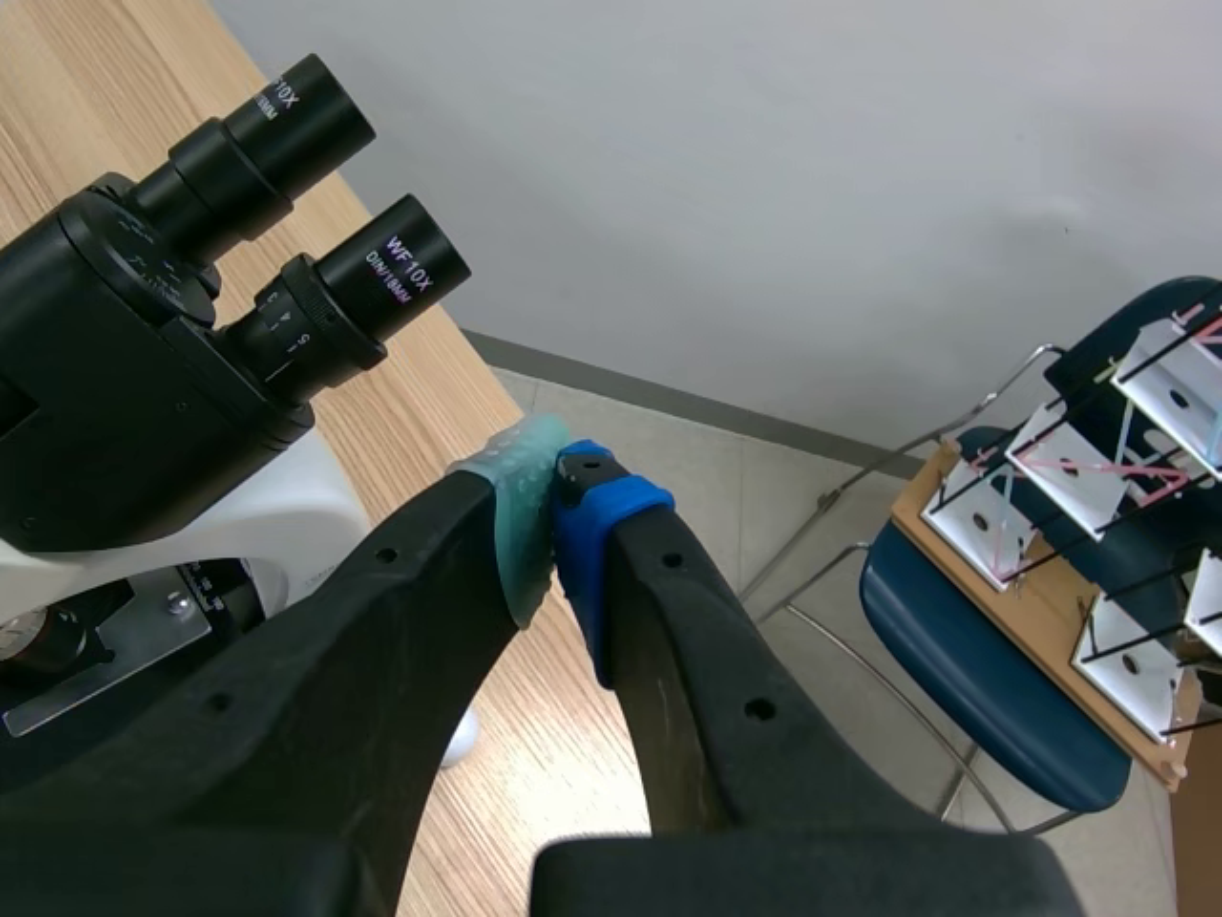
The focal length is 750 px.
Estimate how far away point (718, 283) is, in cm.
123.6
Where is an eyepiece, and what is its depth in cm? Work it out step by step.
Location: (231, 180)
Endpoints: (162, 232), (345, 90)
Apparent size = √((345 - 162)² + (232 - 90)²) = 232 px
True size ≈ 6.6 cm
Distance from the camera = focal length × true size / apparent size = 750 × 6.6 / 232 = 21.3 cm
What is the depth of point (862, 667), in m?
1.454
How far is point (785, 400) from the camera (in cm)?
148.1
